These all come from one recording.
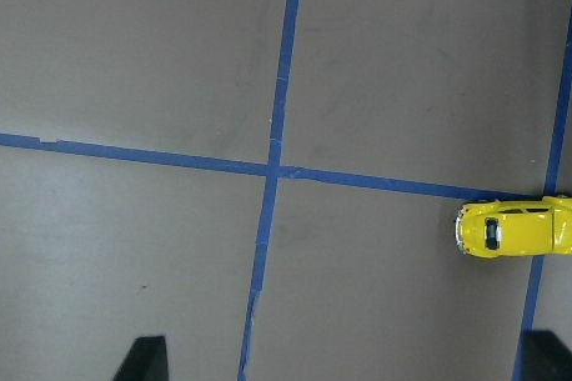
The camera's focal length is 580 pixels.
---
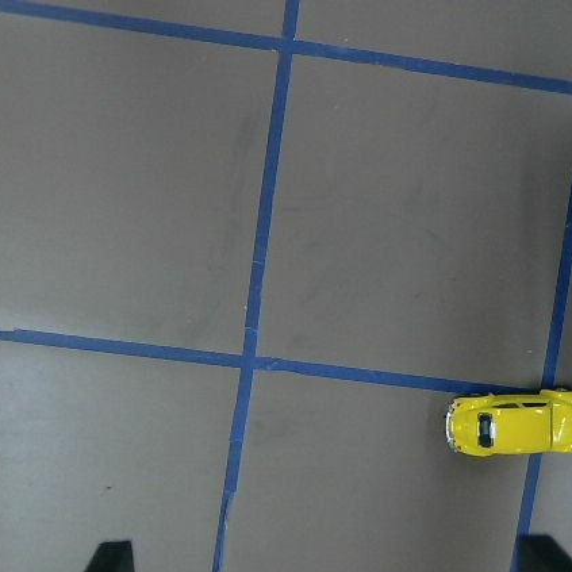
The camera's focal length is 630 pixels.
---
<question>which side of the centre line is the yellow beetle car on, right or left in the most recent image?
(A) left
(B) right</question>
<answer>B</answer>
